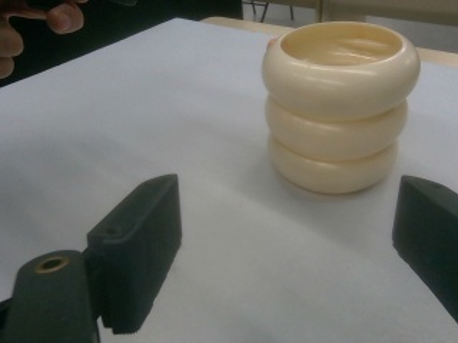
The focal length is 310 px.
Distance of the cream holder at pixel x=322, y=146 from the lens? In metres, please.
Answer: ~0.203 m
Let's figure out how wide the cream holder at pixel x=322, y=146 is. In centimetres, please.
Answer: ~9.5 cm
